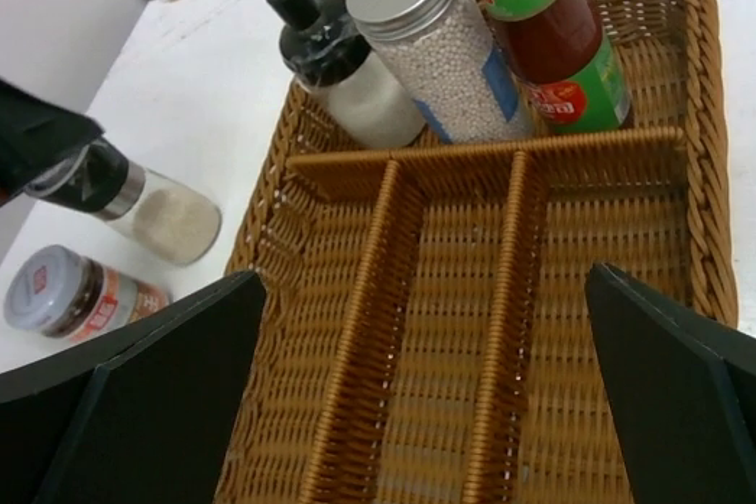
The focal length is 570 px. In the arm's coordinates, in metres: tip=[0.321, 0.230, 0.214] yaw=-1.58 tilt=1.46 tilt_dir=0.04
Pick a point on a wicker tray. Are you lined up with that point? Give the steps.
Wicker tray: pixel (425, 407)
Going straight down, the gripper lands at: (582, 421)
Offset right in the picture ≈ -0.089 m
Offset up in the picture ≈ 0.016 m
Picture right, in the arm's axes = (cos(yaw), sin(yaw)) = (cos(-1.58), sin(-1.58)) = (-0.009, -1.000)
Picture up, in the arm's axes = (-sin(yaw), cos(yaw)) = (1.000, -0.009)
Move = offset right × picture right + offset up × picture up = -0.089 × (-0.009, -1.000) + 0.016 × (1.000, -0.009) = (0.017, 0.089) m
New position = tip + move = (0.321, 0.230) + (0.017, 0.089) = (0.338, 0.319) m
Length of the move = √(0.017² + 0.089²) = 0.091 m
Lined up (within 0.02 m)? 0.091 ≥ 0.02, so no
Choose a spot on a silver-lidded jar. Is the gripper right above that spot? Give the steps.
Silver-lidded jar: pixel (412, 6)
Going straight down, the gripper lands at: (582, 421)
Offset right in the picture ≈ -0.020 m
Offset up in the picture ≈ 0.154 m
Picture right, in the arm's axes = (cos(yaw), sin(yaw)) = (cos(-1.58), sin(-1.58)) = (-0.009, -1.000)
Picture up, in the arm's axes = (-sin(yaw), cos(yaw)) = (1.000, -0.009)
Move = offset right × picture right + offset up × picture up = -0.020 × (-0.009, -1.000) + 0.154 × (1.000, -0.009) = (0.154, 0.019) m
New position = tip + move = (0.321, 0.230) + (0.154, 0.019) = (0.475, 0.249) m
Length of the move = √(0.154² + 0.019²) = 0.155 m
Lined up (within 0.02 m)? 0.155 ≥ 0.02, so no
